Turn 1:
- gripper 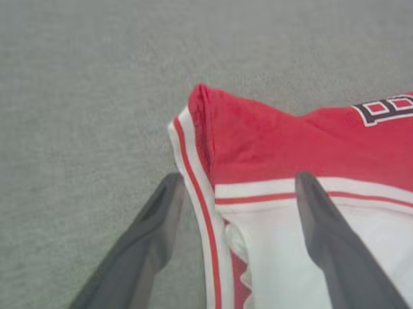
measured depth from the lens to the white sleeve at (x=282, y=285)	6 inches
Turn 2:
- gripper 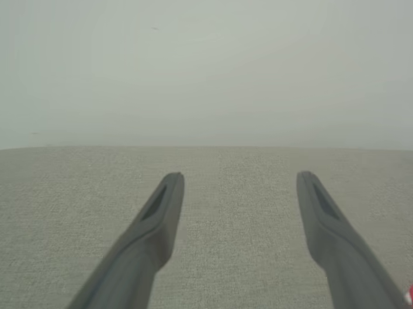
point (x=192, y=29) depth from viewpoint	23 inches
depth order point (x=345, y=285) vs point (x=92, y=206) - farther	point (x=92, y=206)
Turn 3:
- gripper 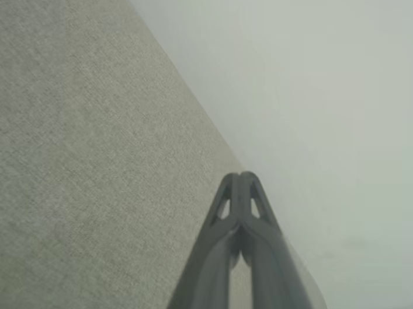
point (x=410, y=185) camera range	27 inches
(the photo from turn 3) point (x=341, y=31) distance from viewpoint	21 inches
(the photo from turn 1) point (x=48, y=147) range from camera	8 inches
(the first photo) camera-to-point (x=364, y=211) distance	7 inches
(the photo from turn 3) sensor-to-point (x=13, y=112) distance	7 inches
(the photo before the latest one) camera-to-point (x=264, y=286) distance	9 inches
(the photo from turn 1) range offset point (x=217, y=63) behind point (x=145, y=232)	6 inches
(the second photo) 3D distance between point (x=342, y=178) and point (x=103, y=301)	15 inches
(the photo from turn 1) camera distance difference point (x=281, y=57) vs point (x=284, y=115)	2 inches
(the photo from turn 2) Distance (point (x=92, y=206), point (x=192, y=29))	16 inches
